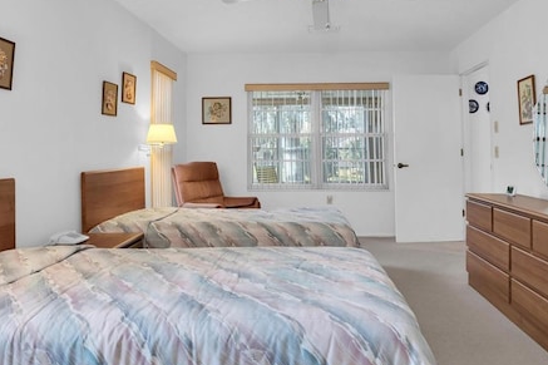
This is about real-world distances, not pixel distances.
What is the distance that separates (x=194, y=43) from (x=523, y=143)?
3691mm

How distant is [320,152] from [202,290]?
4.06 metres

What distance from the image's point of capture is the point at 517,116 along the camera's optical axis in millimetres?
3471

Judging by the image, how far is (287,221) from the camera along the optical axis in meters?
3.03

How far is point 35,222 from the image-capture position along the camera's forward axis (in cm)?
267

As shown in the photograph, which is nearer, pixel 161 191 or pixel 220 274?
pixel 220 274

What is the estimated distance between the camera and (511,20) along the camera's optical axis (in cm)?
354

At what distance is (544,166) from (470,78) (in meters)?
2.27

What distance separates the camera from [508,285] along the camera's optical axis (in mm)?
2769

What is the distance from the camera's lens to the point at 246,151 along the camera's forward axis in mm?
5509

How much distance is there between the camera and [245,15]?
3.90m

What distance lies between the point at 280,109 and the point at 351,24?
1709 mm

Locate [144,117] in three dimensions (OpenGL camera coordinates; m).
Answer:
(-1.29, 0.66, -4.17)

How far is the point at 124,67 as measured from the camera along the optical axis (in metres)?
3.75

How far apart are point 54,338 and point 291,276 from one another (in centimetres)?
87

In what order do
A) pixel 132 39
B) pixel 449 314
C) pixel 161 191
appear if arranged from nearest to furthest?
pixel 449 314, pixel 132 39, pixel 161 191

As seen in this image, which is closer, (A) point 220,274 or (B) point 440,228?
(A) point 220,274

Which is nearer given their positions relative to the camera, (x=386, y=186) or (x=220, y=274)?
(x=220, y=274)

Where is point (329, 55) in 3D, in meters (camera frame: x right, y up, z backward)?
(0.74, 1.69, -5.35)

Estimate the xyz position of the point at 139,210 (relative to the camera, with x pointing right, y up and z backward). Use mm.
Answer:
(-1224, -248, -3849)

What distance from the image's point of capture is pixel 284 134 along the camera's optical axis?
5540 millimetres

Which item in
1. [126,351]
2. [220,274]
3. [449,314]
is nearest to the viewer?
[126,351]

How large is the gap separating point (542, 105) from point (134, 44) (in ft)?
11.6
